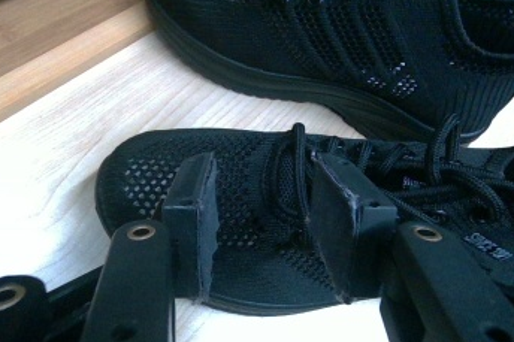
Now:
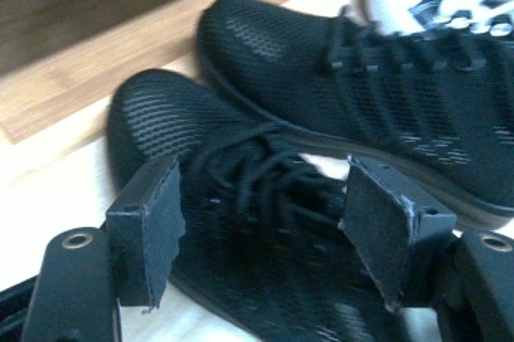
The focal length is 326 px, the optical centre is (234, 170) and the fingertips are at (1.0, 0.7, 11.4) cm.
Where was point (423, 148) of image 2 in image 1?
[375, 79]
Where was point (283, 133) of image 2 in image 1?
[242, 78]
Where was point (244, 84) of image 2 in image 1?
[197, 26]
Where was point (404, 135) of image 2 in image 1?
[356, 66]
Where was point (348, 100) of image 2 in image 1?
[301, 34]
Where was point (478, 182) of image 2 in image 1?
[429, 110]
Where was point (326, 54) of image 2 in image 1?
out of view
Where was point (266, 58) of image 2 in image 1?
out of view
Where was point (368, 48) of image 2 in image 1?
out of view
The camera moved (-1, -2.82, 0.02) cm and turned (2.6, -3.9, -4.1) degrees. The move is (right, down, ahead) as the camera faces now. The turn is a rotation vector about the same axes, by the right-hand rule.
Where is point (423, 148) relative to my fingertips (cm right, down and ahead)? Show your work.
In image 1: (375, 79)
Lens distortion: small
Without the rotation = (375, 79) rotated by (-2.6, 3.9, 4.1) degrees = (406, 103)
Shift in y = 103 − 148 = -45 px
Pixels from centre = 103 − 170 = -67 px
Depth = (focal length × move down − pixels from centre × move ahead) ÷ shift = (326 × (-2.82) − (-67) × 0.02) ÷ (-45) = (-919.32 − (-1.34)) ÷ (-45) = -917.98 ÷ (-45) = 20.4 cm
Right of the camera = (x − centre x) × depth ÷ focal length = (423 − 234) × 20.4 ÷ 326 = 11.8 cm
Down from the camera = (y − centre y) × depth ÷ focal length = (148 − 170) × 20.4 ÷ 326 = -1.4 cm
From the fingertips = (right, down, depth) − fingertips = (11.8, -1.4, 20.4) − (1.0, 0.7, 11.4) = (10.8, -2.1, 9.0) cm
Would the fingertips close on that exact spot? no
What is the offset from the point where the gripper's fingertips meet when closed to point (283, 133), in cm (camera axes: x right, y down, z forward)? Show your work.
In image 1: (242, 78)
Lens distortion: small
Without the rotation = (242, 78) rotated by (-2.6, 3.9, 4.1) degrees = (270, 95)
Shift in y = 95 − 133 = -38 px
Pixels from centre = 95 − 170 = -75 px
Depth = (focal length × move down − pixels from centre × move ahead) ÷ shift = (326 × (-2.82) − (-75) × 0.02) ÷ (-38) = (-919.32 − (-1.5)) ÷ (-38) = -917.82 ÷ (-38) = 24.2 cm
Right of the camera = (x − centre x) × depth ÷ focal length = (283 − 234) × 24.2 ÷ 326 = 3.6 cm
Down from the camera = (y − centre y) × depth ÷ focal length = (133 − 170) × 24.2 ÷ 326 = -2.7 cm
From the fingertips = (right, down, depth) − fingertips = (3.6, -2.7, 24.2) − (1.0, 0.7, 11.4) = (2.6, -3.4, 12.8) cm
Would the fingertips close on that exact spot? no
